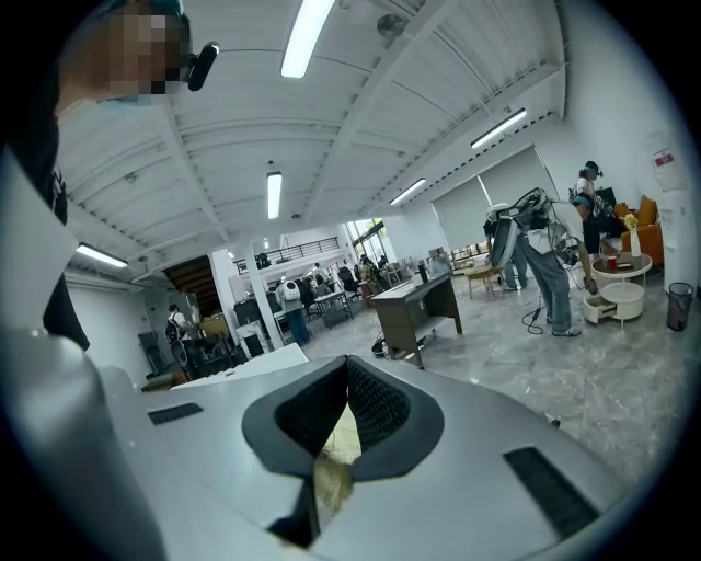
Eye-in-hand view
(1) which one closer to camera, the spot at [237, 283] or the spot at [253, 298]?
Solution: spot at [253, 298]
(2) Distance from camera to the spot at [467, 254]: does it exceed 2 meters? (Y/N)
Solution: Y
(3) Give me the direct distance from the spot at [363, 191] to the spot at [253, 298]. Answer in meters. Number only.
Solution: 3.59
